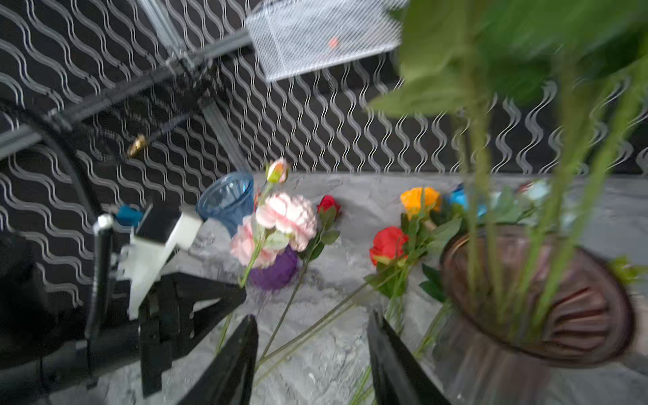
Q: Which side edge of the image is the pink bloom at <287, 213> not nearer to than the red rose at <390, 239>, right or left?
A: right
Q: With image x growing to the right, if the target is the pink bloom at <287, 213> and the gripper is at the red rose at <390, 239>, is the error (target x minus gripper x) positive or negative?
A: negative
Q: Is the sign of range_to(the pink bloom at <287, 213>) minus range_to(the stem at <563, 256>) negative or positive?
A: positive
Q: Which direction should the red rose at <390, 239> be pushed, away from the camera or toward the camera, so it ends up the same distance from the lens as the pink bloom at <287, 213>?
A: toward the camera
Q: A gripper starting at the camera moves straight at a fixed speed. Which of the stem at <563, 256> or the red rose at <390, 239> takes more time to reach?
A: the red rose
